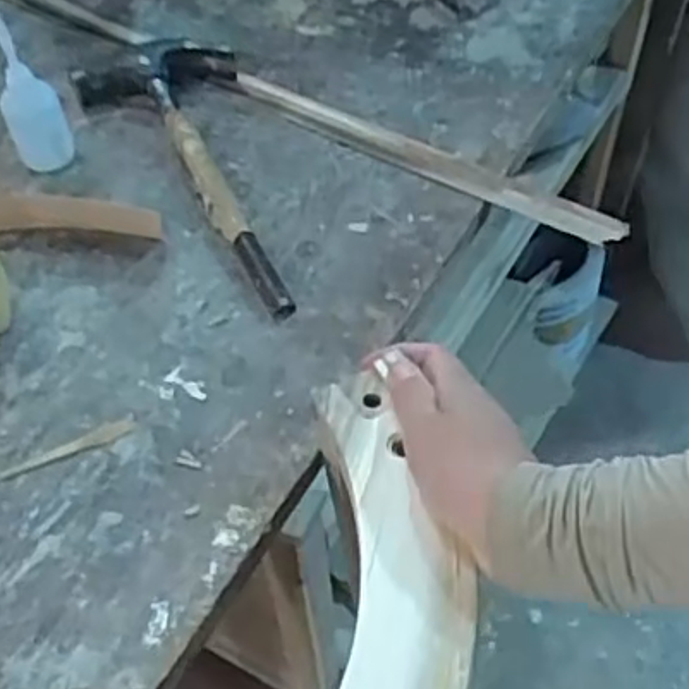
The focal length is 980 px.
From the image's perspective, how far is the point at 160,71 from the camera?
2.169 feet

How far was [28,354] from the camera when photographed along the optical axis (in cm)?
54.9

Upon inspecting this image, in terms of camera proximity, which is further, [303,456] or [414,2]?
[414,2]

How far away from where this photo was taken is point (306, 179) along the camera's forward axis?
24.44 inches

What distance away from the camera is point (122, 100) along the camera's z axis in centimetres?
66.7

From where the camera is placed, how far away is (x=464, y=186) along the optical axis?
61.2 cm

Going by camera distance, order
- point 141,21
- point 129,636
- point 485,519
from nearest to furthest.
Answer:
point 485,519 → point 129,636 → point 141,21

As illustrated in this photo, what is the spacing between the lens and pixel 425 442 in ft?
1.369

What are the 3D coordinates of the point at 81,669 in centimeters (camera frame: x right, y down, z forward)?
(-11.9, 14.8, 44.2)

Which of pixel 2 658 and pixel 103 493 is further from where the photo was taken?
pixel 103 493

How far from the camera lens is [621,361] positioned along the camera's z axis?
159.1 cm

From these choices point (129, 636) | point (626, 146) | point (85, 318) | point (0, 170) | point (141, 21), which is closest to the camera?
point (129, 636)

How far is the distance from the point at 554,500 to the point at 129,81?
438 mm

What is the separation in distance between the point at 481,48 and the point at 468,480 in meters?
0.404

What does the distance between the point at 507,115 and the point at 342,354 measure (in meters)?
0.221

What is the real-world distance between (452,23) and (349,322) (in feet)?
0.901

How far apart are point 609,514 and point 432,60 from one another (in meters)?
0.421

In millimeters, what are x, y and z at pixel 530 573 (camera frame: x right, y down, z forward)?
(73, 90, 378)

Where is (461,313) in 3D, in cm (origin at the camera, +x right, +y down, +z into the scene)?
(11.8, -3.1, 98.6)

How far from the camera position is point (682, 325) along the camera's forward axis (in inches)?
61.20

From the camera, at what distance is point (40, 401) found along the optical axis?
532 mm

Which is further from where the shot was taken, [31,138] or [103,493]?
[31,138]

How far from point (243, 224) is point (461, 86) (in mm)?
187
